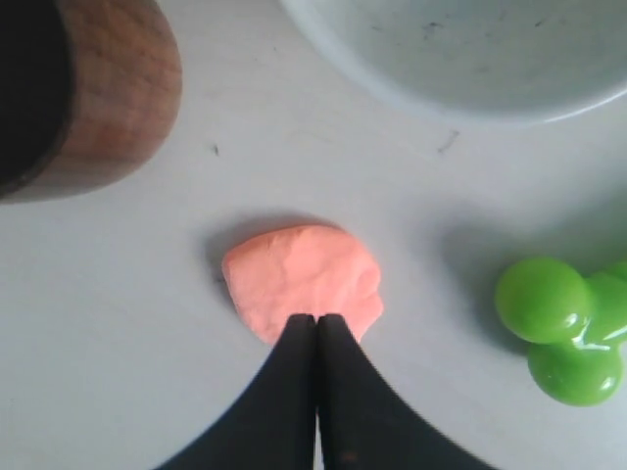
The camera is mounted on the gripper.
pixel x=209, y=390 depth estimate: 0.21 m
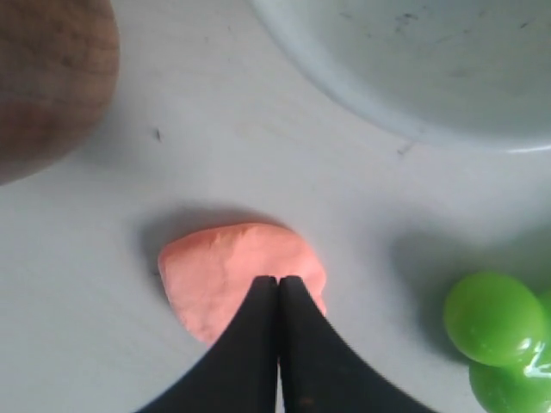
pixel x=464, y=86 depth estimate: 0.11 m
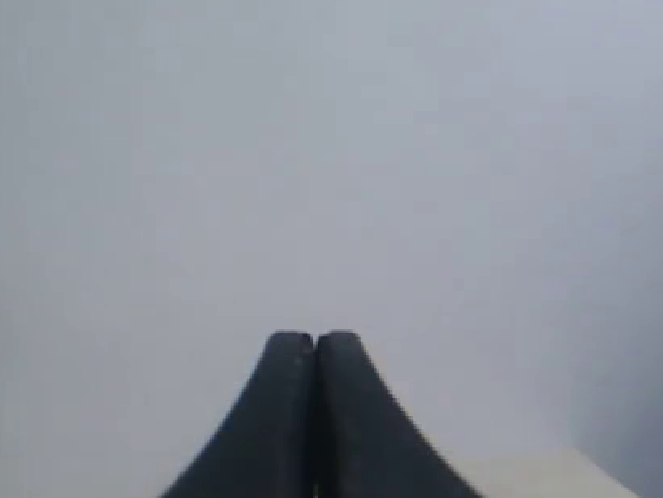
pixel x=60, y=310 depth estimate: 0.66 m
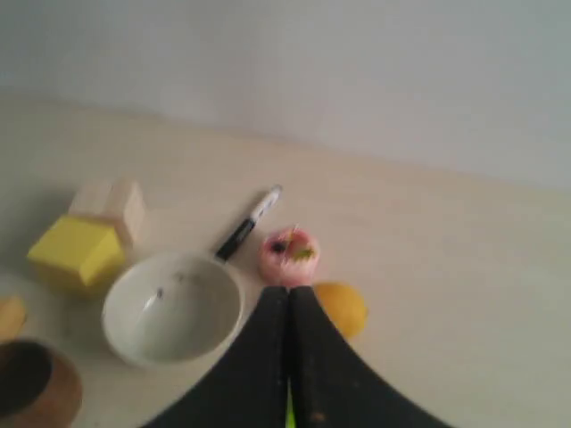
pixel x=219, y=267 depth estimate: 0.44 m
